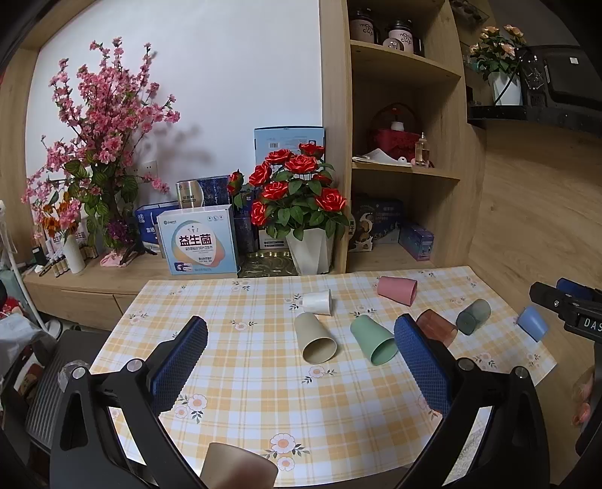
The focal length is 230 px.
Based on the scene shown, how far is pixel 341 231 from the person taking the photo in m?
0.638

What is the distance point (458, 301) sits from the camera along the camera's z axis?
0.576 m

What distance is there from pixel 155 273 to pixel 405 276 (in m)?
0.943

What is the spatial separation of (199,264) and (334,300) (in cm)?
49.3

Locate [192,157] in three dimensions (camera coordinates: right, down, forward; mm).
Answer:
(-472, -411, 890)

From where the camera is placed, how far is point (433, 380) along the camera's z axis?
6.8cm

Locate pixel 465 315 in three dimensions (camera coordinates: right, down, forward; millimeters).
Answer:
(412, 162, 451)

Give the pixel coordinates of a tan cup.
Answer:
(238, 467)

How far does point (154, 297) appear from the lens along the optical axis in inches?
24.25

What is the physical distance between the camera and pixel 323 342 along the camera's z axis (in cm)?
45.9

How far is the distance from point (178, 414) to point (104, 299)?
2.361 ft

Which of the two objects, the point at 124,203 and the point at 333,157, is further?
the point at 124,203

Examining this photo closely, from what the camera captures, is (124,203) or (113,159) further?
(124,203)

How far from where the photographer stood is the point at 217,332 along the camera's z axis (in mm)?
506

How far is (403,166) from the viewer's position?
59.4 centimetres

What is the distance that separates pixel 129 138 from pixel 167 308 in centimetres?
82.2

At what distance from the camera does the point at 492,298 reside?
1.853ft

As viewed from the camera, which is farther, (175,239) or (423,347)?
(175,239)
